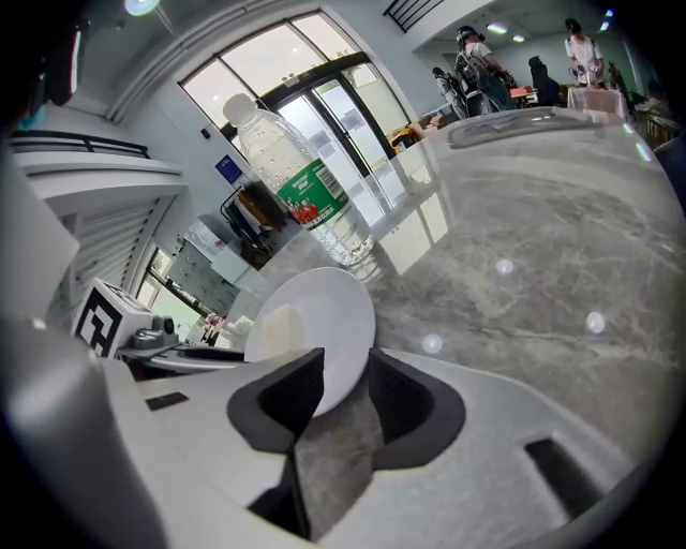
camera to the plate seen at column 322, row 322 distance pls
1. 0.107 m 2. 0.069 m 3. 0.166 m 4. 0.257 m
3. 0.166 m
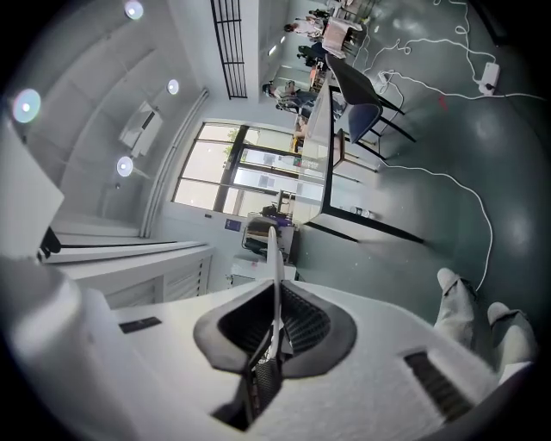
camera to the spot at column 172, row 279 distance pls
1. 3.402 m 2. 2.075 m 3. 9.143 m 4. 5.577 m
2. 2.075 m
